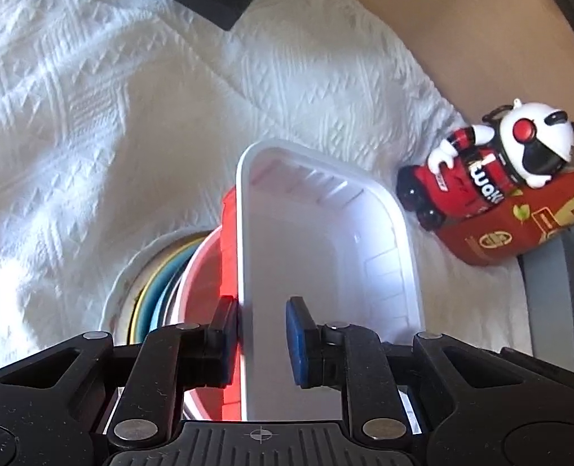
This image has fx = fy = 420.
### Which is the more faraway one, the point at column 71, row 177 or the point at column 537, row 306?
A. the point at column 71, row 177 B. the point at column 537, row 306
B

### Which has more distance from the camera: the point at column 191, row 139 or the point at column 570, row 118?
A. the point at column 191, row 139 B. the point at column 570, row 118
B

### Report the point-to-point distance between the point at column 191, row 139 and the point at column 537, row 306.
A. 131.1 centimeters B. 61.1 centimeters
B

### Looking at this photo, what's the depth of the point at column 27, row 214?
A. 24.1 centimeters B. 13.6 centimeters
A

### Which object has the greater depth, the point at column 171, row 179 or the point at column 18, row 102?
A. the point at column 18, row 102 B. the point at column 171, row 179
B

